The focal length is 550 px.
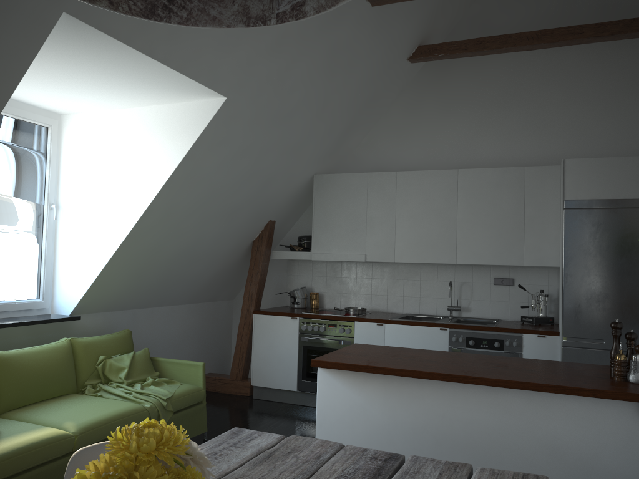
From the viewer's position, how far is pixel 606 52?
524 centimetres

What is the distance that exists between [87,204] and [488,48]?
3.86 meters

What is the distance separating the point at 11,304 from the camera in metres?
4.16

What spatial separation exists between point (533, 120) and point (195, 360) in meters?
4.29

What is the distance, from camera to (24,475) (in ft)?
9.39

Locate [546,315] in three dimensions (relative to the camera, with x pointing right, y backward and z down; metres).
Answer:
(2.19, -5.33, 0.74)

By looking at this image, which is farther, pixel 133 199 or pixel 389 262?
pixel 389 262

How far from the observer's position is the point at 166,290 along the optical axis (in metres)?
5.30

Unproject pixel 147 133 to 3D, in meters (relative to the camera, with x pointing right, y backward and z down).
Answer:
(-1.31, -4.20, -0.80)

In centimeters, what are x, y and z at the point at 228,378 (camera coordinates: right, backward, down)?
(-97, -594, 150)

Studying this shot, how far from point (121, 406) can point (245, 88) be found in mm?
2359

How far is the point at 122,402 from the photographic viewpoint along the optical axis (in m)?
3.74

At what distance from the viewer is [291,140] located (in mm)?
5027

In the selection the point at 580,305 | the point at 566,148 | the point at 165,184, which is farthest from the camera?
the point at 566,148

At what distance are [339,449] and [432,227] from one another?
365 cm

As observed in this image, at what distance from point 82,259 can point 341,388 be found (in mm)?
2559

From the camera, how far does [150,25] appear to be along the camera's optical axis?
303 cm

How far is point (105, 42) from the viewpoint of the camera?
2988mm

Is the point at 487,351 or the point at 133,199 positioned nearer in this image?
the point at 133,199

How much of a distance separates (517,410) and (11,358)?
306 cm

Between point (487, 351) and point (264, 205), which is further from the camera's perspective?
point (264, 205)

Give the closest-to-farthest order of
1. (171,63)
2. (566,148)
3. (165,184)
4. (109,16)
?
(109,16), (171,63), (165,184), (566,148)

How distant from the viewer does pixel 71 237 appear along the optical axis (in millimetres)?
4449
